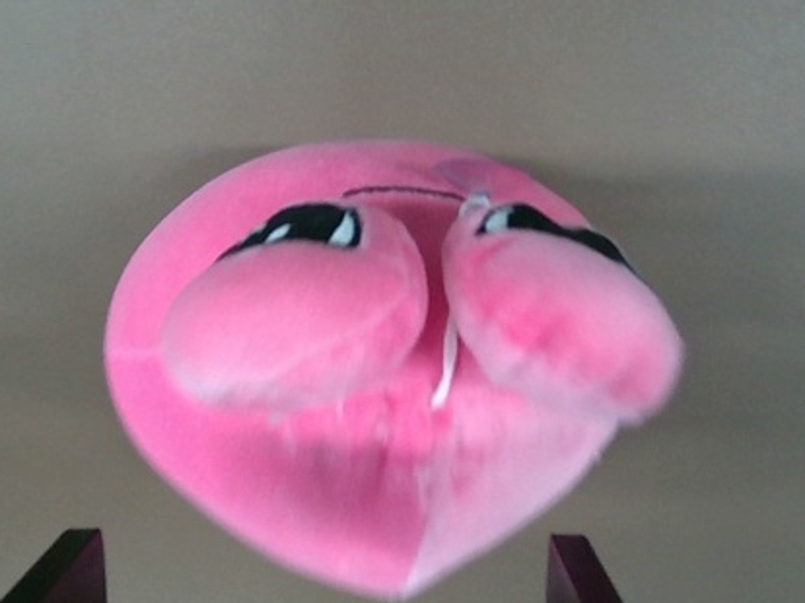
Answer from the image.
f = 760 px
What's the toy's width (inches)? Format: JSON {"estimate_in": 7.1}
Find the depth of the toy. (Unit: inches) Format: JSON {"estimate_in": 6.3}
